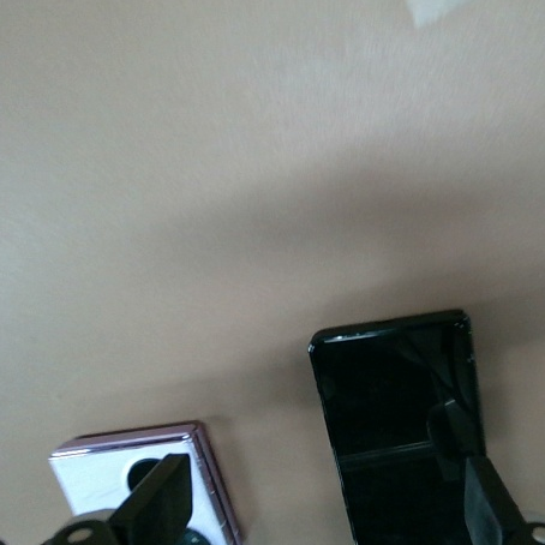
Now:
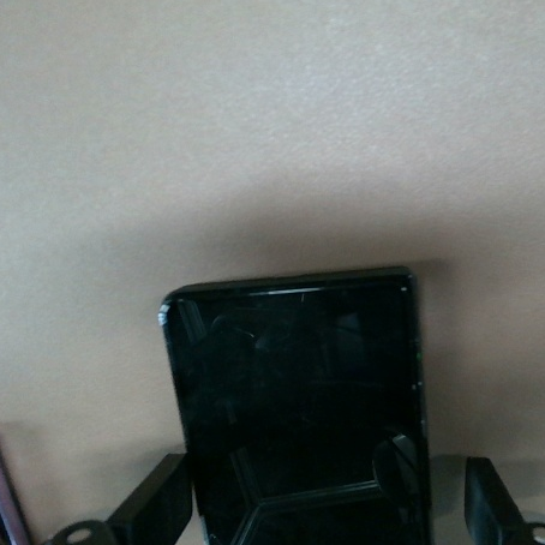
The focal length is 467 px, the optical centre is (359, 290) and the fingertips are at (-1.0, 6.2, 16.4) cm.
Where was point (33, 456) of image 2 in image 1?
[227, 437]
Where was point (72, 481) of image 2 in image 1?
[251, 452]
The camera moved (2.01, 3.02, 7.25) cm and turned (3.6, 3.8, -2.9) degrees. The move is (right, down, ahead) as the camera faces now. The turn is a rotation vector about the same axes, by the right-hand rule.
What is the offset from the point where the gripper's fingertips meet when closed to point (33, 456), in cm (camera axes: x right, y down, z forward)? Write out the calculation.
In image 1: (227, 437)
Lens distortion: small
Corrected for the turn = (227, 437) rotated by (-3.6, -3.8, 2.9) degrees = (181, 466)
Disparity in x = 181 - 33 = 148 px
Pixels from centre = 181 - 359 = -178 px
Depth = (focal length × move right - pixels from centre × move ahead) / disparity = (467 × 2.01 - (-178) × 7.25) / 148 = (938.67 - (-1290.5)) / 148 = 2229.17 / 148 = 15.1 cm
Right of the camera ≈ -10.7 cm
Down from the camera ≈ 5.4 cm
Offset = (right, down, depth) - fingertips = (-10.7, 5.4, 15.1) - (-1.0, 6.2, 16.4) = (-9.7, -0.8, -1.3) cm
If I closed now, would that point be between the fingertips? no
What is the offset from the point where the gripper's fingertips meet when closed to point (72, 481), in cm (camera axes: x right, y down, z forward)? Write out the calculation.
In image 1: (251, 452)
Lens distortion: small
Corrected for the turn = (251, 452) rotated by (-3.6, -3.8, 2.9) degrees = (206, 482)
Disparity in x = 206 - 72 = 134 px
Pixels from centre = 206 - 359 = -153 px
Depth = (focal length × move right - pixels from centre × move ahead) / disparity = (467 × 2.01 - (-153) × 7.25) / 134 = (938.67 - (-1109.25)) / 134 = 2047.92 / 134 = 15.3 cm
Right of the camera = (x - centre x) × depth / focal length = (72 - 359) × 15.3 / 467 = -9.4 cm
Down from the camera = (y - centre y) × depth / focal length = (481 - 290) × 15.3 / 467 = 6.3 cm
Offset = (right, down, depth) - fingertips = (-9.4, 6.3, 15.3) - (-1.0, 6.2, 16.4) = (-8.4, 0.1, -1.1) cm
If I closed now, would that point be between the fingertips? no
